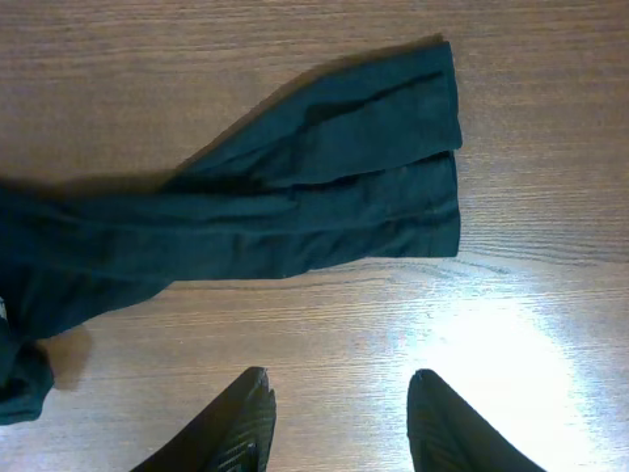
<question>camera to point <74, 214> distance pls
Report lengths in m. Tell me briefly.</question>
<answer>I'd estimate 0.326 metres.</answer>
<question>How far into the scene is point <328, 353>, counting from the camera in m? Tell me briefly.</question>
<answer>Maybe 0.360 metres.</answer>
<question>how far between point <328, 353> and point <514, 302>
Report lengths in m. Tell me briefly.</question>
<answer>About 0.164 metres, straight-line.</answer>
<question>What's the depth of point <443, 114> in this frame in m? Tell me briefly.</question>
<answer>About 0.309 metres.</answer>
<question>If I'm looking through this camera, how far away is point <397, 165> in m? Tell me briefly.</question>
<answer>Close to 0.313 metres.</answer>
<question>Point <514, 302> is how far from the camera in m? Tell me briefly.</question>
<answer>I'd say 0.351 metres.</answer>
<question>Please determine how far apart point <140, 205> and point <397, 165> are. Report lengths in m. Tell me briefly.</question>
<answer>The distance is about 0.192 metres.</answer>
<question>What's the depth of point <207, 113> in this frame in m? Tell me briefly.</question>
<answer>Roughly 0.318 metres from the viewpoint.</answer>
